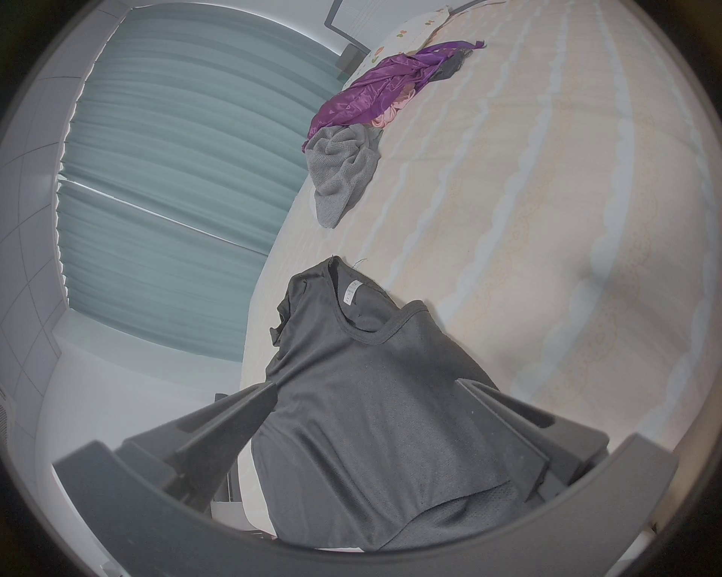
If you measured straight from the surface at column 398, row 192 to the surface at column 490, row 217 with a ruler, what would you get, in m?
0.141 m or so.
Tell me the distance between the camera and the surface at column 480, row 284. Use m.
I'd say 0.126 m.
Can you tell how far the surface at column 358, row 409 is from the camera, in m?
I'd estimate 0.177 m.
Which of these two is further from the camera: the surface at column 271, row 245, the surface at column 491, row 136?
That would be the surface at column 271, row 245.
